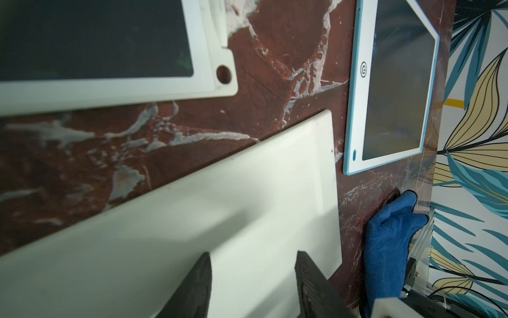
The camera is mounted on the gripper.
### if the hand moves 5cm straight ahead, does it still fall short of the blue cloth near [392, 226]
(Y/N)
Y

### from the fingertips, is the white-framed tablet near [395, 44] under 50cm away
(Y/N)
Y

### Camera frame question: should the TCP go up or down to point at the white bezel near [129, 92]?
Up

### How far forward of the tool tip is the white bezel near [129, 92], along the tool axis in cm?
0.8cm

